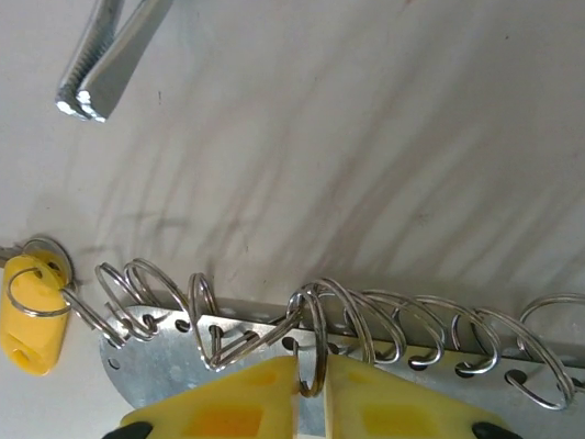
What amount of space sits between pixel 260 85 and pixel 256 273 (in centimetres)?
4.4

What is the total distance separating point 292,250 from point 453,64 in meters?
0.051

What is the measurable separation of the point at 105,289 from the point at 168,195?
3.9cm

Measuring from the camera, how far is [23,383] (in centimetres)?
15.2

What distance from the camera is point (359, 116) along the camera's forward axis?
85 mm

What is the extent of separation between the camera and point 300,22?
0.272ft

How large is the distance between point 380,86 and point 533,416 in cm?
8.0

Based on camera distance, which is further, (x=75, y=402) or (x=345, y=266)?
(x=75, y=402)

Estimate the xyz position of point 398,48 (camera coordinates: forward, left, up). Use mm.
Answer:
(79, -20, 31)

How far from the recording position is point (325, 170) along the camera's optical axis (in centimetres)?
9.1

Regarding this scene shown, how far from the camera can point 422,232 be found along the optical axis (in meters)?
0.089

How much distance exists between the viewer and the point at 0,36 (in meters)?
0.107

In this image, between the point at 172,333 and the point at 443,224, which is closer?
the point at 443,224

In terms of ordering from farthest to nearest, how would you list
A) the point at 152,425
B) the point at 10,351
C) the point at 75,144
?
1. the point at 10,351
2. the point at 75,144
3. the point at 152,425

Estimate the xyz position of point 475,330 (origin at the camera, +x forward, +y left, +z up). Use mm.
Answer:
(90, -39, -24)

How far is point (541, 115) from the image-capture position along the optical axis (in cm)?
7.5

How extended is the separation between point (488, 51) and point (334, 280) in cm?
5.6

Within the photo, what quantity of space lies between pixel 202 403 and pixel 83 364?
8.6cm

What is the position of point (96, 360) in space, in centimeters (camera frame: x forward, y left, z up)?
(13.5, 6.1, -4.4)

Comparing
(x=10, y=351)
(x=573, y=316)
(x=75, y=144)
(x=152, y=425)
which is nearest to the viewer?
(x=152, y=425)

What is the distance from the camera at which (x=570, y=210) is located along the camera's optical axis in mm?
78

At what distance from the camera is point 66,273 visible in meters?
0.124

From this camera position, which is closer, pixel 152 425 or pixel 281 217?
pixel 152 425
